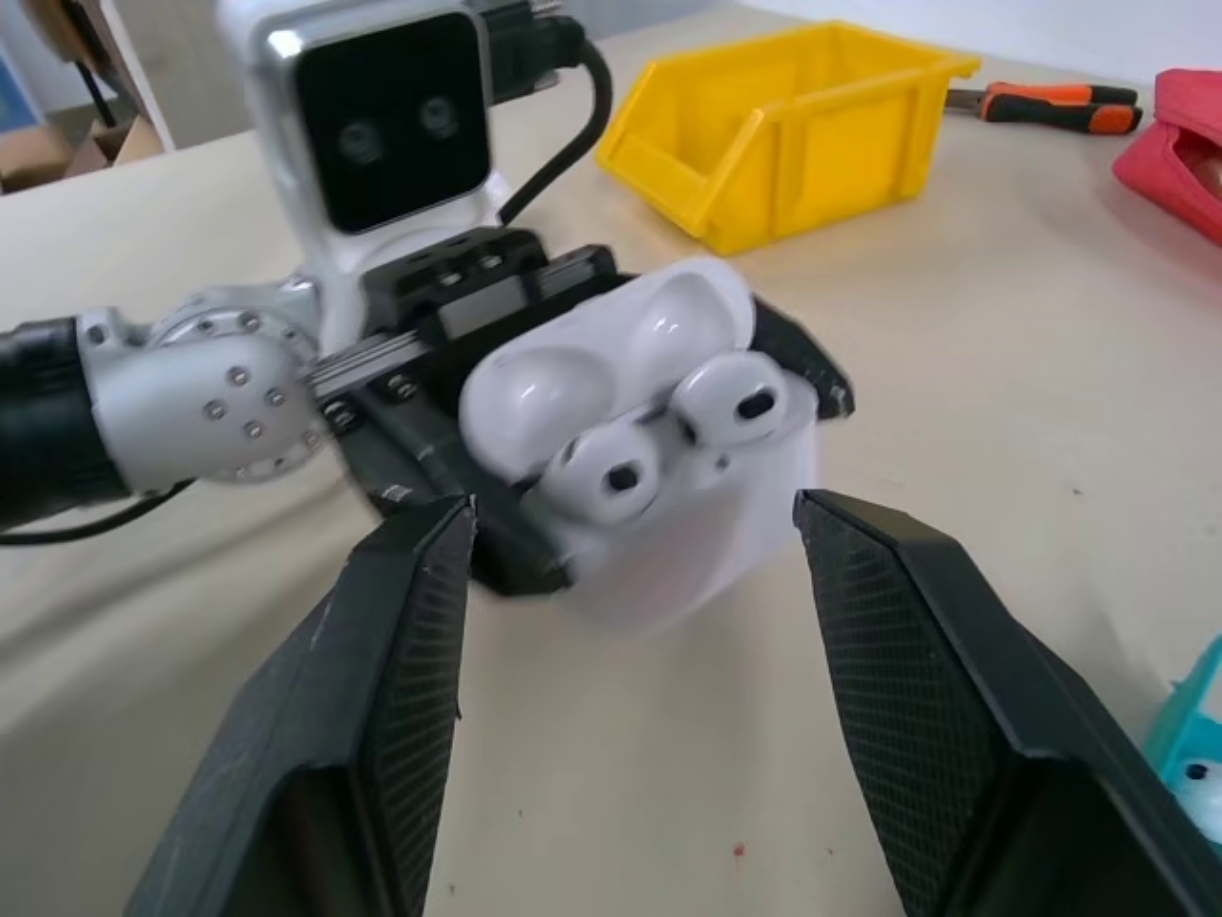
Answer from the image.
Which is further into the scene, the earbud @ (732, 402) or the yellow bin @ (757, 142)? Answer: The yellow bin.
How far should the jaws open to grab the earbud @ (732, 402)? Answer: Approximately 2.0 cm.
Work out how far the yellow bin @ (757, 142) is from the earbud @ (732, 402). Answer: Approximately 30.4 cm.
